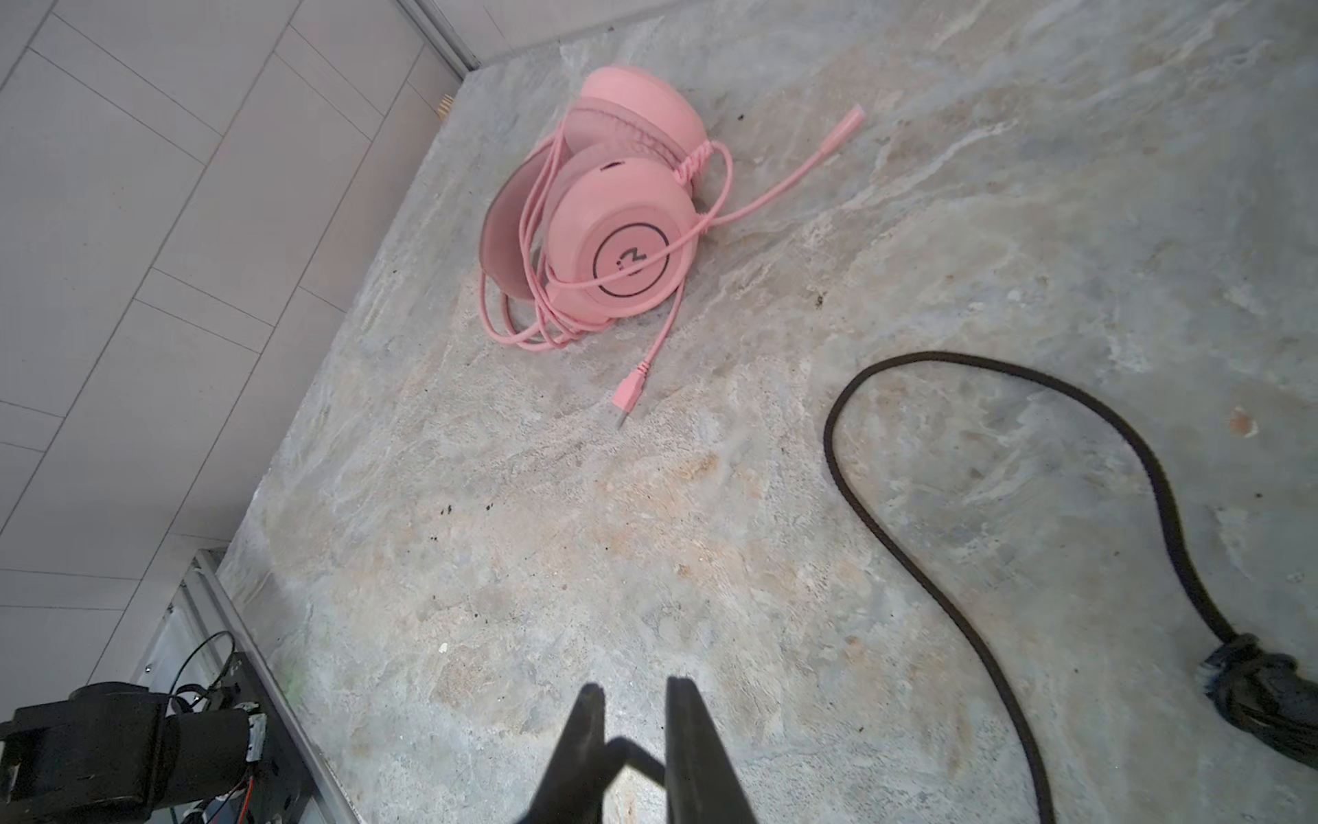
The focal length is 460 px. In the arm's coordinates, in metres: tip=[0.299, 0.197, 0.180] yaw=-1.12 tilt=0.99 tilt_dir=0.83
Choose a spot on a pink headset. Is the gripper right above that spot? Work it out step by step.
Pink headset: at (627, 235)
Going straight down, the gripper lands at: (798, 682)
Offset right in the picture ≈ -0.053 m
Offset up in the picture ≈ 0.231 m
Picture right, in the arm's axes = (cos(yaw), sin(yaw)) = (cos(-1.12), sin(-1.12)) = (0.436, -0.900)
Picture up, in the arm's axes = (-sin(yaw), cos(yaw)) = (0.900, 0.436)
Move = offset right · picture right + offset up · picture up = -0.053 · (0.436, -0.900) + 0.231 · (0.900, 0.436) = (0.185, 0.148) m
Goal = tip + move = (0.299, 0.197) + (0.185, 0.148) = (0.484, 0.345) m
Length of the move = √(0.185² + 0.148²) = 0.237 m
Lined up (within 0.02 m)? 0.237 ≥ 0.02, so no
